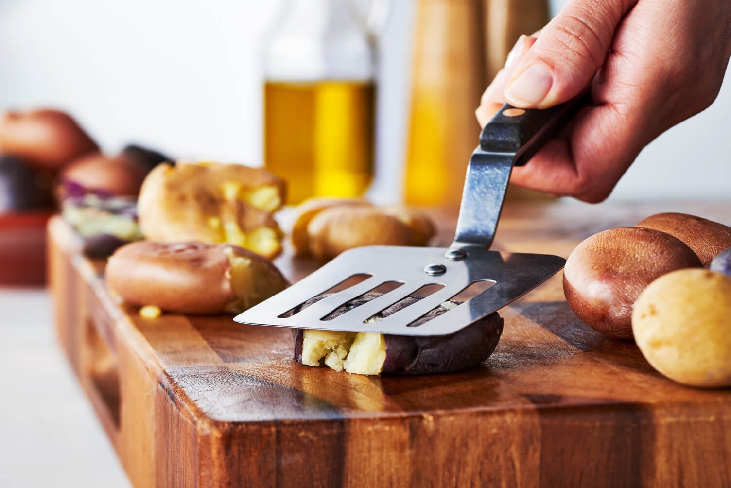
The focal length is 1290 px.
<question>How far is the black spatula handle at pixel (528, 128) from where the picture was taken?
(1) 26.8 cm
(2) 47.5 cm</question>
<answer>(2) 47.5 cm</answer>
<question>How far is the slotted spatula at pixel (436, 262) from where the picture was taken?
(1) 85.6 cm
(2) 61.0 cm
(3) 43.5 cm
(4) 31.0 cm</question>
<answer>(3) 43.5 cm</answer>
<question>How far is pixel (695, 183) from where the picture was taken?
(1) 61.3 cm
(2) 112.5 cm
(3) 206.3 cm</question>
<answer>(2) 112.5 cm</answer>
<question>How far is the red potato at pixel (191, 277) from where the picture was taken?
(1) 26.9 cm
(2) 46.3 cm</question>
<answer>(2) 46.3 cm</answer>
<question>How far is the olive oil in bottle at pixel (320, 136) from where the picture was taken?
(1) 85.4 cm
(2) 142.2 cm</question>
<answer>(1) 85.4 cm</answer>
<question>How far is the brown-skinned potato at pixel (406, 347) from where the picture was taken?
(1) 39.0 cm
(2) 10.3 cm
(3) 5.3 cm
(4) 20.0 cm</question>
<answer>(1) 39.0 cm</answer>
